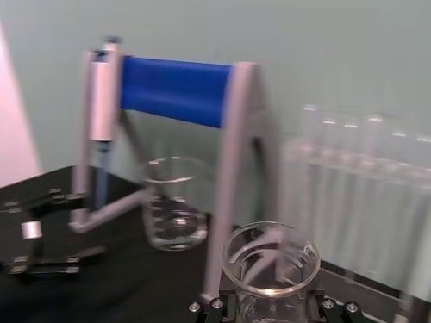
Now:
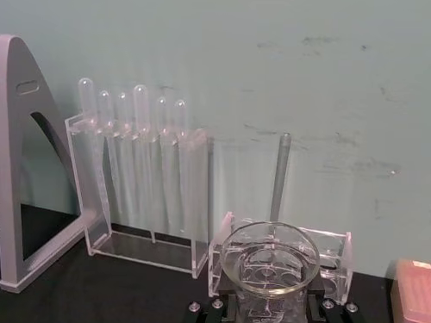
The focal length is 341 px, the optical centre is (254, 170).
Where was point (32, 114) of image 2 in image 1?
[251, 138]
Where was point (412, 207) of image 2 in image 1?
out of view
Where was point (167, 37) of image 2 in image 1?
[405, 60]
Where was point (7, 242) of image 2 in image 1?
[218, 261]
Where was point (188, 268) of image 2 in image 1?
[388, 321]
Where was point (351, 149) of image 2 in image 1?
out of view
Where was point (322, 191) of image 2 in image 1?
out of view
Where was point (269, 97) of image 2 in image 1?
out of view
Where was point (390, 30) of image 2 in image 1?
out of view
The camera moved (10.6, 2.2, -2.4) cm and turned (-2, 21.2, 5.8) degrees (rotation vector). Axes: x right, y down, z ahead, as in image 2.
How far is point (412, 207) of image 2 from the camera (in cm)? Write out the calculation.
In image 1: out of view, so can't triangulate
Depth by eye ≈ 39.7 cm
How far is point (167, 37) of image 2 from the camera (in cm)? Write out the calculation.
In image 1: (405, 60)
Lens distortion: small
With the camera's turn undone = (405, 60) rotated by (2, -21.2, -5.8) degrees = (260, 48)
Disparity in x = 260 − 167 = 93 px
Pixels from centre = 260 − 254 = 6 px
Depth = (focal length × move right − pixels from centre × move ahead) / disparity = (341 × 10.6 − 6 × (-2.4)) / 93 = (3614.6 − (-14.4)) / 93 = 3629 / 93 = 39.0 cm
